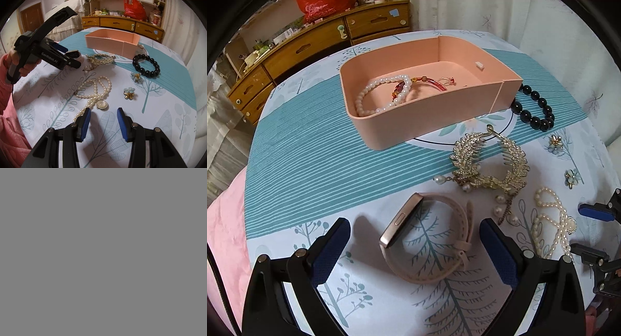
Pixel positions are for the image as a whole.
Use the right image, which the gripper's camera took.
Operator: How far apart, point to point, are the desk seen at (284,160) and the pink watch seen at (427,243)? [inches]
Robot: 7.5 in.
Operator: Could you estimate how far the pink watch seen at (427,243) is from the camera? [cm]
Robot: 11.4 cm.
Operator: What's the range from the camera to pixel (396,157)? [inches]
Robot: 5.6 in.
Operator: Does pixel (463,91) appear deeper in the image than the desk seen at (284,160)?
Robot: No.
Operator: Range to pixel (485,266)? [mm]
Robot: 103 mm.
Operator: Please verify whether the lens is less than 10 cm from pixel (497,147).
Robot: No.
